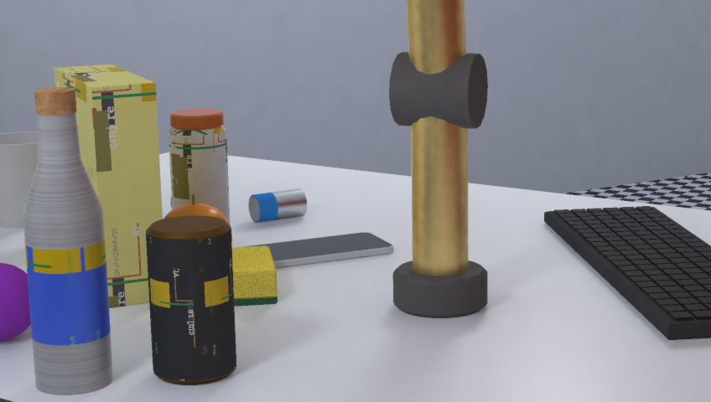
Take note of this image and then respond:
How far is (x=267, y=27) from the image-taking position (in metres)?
4.196

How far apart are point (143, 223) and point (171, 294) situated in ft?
0.768

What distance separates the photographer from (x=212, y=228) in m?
1.047

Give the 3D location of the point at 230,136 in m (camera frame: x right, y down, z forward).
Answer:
(-0.383, -0.197, 4.205)

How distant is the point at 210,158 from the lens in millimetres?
1431

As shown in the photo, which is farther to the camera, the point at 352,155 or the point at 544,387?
the point at 352,155

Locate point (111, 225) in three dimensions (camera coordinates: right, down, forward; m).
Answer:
(-0.223, 0.023, 1.253)

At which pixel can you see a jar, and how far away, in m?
[199,158], 1.426 m

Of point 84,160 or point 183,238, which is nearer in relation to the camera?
point 183,238

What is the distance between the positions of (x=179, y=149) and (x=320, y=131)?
2927mm

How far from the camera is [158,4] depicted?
4.018m

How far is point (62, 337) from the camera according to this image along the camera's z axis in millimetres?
1034

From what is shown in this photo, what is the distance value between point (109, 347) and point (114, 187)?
22.4 centimetres

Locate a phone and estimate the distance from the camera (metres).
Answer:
(327, 249), 1.434 metres

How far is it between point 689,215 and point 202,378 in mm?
743

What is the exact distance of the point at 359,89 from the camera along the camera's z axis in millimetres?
4388

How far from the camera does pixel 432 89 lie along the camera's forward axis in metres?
1.181

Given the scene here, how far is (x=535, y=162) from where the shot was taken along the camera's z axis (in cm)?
477.4

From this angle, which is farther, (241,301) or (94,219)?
(241,301)
